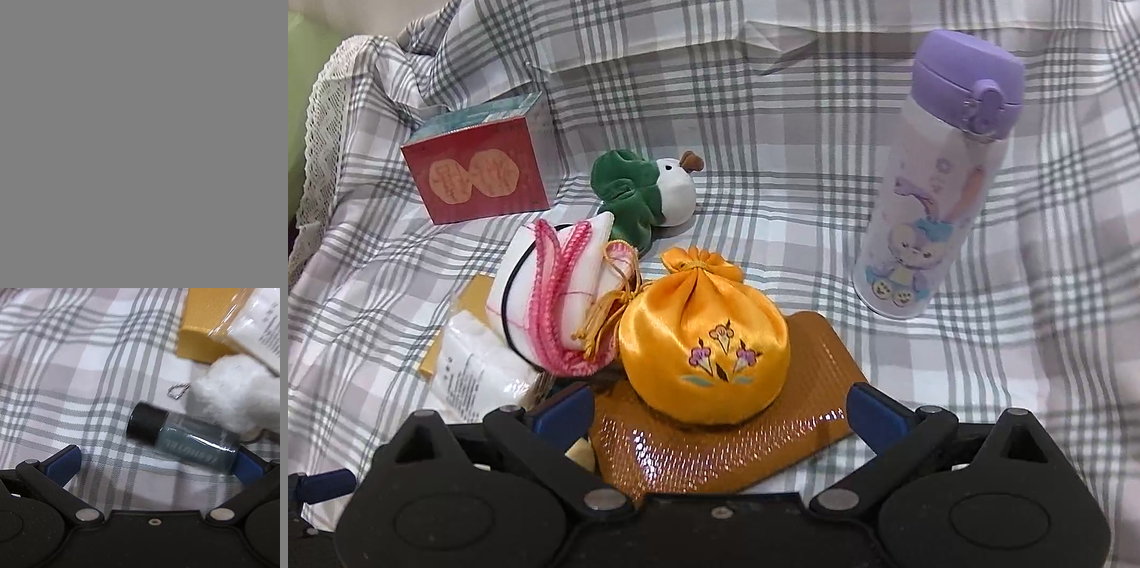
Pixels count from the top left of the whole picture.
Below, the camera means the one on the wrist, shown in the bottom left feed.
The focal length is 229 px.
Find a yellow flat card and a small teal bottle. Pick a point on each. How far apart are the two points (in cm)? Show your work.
Yellow flat card: at (206, 317), depth: about 16.6 cm
Small teal bottle: at (184, 439), depth: about 13.2 cm
Difference in the image plane: about 8.8 cm
Depth difference = 16.6 - 13.2 = 3.4 cm
Straight-line distance = sqrt(difference in the image plane^2 + depth difference^2) = sqrt(8.8^2 + 3.4^2) = 9.4 cm
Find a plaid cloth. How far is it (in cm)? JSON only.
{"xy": [31, 347], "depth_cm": 18.3}
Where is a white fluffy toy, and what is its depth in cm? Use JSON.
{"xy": [276, 406], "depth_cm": 10.6}
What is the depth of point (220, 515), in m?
0.059
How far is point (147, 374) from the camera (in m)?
0.177
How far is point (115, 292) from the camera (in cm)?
23.4
